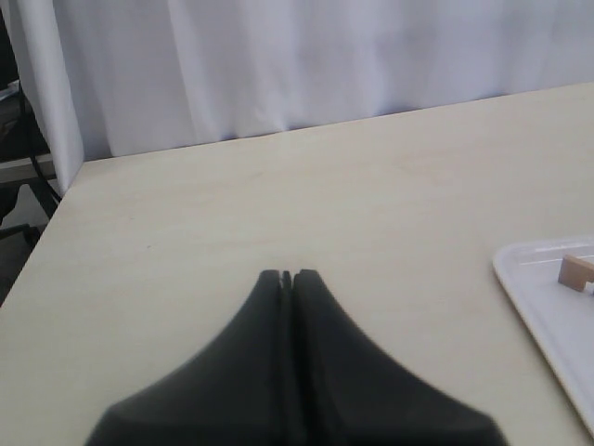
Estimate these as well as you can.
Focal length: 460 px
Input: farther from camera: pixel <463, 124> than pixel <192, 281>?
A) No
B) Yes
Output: B
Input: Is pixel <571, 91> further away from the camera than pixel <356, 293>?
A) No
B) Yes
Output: B
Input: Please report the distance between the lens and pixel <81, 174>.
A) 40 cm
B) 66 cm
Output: B
